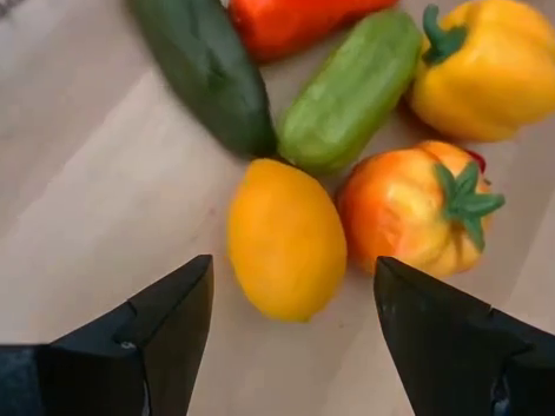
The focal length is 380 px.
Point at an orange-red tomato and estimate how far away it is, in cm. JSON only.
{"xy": [413, 219], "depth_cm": 19.1}
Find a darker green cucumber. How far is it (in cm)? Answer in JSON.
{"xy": [204, 65], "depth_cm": 19.7}
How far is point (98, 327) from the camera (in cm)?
6.5
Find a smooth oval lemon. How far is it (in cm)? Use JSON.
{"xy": [286, 238], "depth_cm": 17.8}
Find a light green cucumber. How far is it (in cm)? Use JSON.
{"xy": [350, 88], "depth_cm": 20.1}
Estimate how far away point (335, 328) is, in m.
0.229
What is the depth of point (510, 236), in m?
0.284
